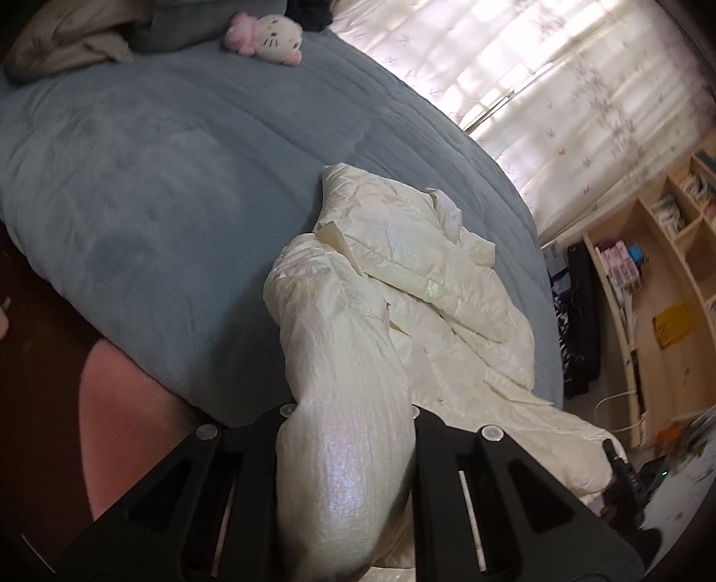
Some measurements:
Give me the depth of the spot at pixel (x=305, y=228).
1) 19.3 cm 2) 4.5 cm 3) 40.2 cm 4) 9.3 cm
3) 40.2 cm
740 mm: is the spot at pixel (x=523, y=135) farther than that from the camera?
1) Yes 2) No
1) Yes
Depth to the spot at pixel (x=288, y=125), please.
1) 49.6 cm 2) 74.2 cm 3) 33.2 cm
1) 49.6 cm
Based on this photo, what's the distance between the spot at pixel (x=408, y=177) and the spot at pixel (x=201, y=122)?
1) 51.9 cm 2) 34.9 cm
1) 51.9 cm
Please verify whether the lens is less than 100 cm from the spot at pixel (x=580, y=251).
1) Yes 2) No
2) No
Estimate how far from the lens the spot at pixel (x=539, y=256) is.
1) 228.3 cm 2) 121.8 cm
2) 121.8 cm
